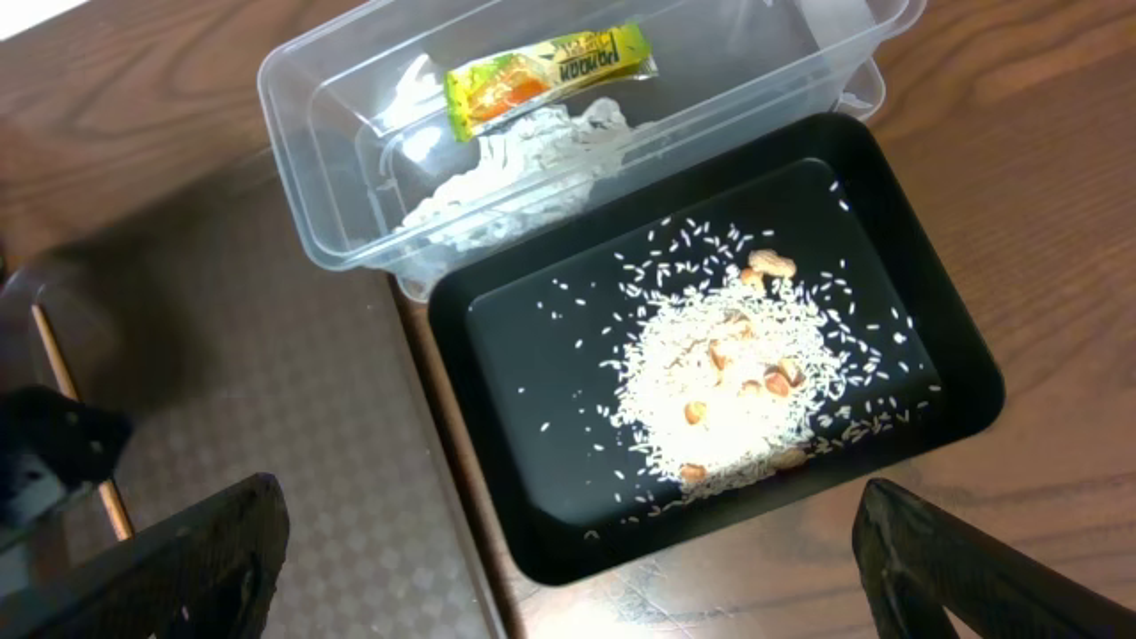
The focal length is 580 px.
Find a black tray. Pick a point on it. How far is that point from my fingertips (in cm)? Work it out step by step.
Where the fingertips would meet: pixel (561, 528), depth ≈ 9.5 cm
Black tray: pixel (783, 185), depth ≈ 35.6 cm
Ahead = object depth − fingertip depth = 35.6 − 9.5 = 26.1 cm
Right of the fingertips ≈ 13.7 cm
Down from the fingertips ≈ -11.6 cm
Total distance = √(ahead² + right² + down²) = √(26.1² + 13.7² + (-11.6)²) = 31.7 cm
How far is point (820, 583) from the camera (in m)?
0.323
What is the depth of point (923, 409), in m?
0.325
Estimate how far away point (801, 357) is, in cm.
33.8
